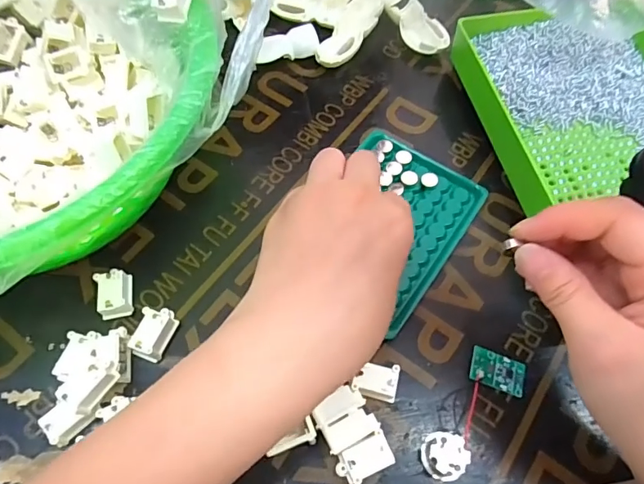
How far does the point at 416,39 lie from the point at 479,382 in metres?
0.27

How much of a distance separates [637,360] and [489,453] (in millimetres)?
104

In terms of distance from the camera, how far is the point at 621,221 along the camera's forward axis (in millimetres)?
184

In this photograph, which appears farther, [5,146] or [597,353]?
[5,146]

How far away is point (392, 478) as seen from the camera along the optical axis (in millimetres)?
244

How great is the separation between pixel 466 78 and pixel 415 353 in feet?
0.70

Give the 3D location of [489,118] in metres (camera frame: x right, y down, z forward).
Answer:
(0.118, -0.087, 0.329)

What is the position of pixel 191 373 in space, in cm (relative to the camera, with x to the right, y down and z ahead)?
(-5.1, 5.1, 18.1)

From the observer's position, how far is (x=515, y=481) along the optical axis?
0.24 m

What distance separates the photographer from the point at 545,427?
256 mm

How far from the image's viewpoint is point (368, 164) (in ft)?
0.80

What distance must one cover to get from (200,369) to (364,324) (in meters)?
0.07

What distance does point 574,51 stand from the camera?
1.183 feet

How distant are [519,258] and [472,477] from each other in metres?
0.12

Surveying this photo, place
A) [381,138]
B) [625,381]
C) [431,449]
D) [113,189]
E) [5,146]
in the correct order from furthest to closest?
[381,138], [5,146], [431,449], [113,189], [625,381]

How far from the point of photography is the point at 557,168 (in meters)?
0.33

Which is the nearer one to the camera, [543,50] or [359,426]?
[359,426]

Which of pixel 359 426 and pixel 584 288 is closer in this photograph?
pixel 584 288

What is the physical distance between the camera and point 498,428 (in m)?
0.26

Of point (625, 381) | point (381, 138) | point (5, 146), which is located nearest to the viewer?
point (625, 381)

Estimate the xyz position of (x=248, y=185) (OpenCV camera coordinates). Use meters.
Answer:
(-0.052, -0.040, 0.327)

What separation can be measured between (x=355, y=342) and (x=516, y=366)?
0.409ft

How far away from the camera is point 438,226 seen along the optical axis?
0.31 meters
